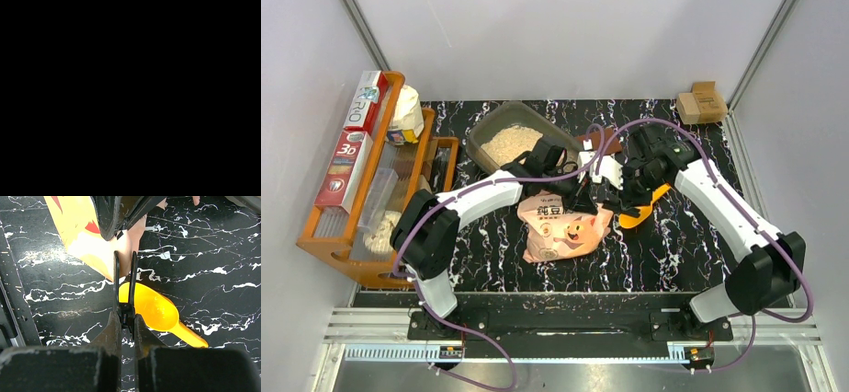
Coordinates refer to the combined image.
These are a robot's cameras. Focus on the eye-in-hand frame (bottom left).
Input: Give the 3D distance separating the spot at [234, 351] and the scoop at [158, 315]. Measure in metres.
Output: 0.281 m.
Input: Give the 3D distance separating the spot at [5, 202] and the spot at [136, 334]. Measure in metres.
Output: 0.289 m.
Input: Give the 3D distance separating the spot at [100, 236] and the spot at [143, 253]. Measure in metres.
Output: 0.139 m.
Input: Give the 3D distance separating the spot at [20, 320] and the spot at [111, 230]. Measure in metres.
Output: 0.307 m.
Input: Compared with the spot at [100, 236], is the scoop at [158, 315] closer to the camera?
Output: No.
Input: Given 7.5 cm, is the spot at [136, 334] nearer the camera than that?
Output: No.
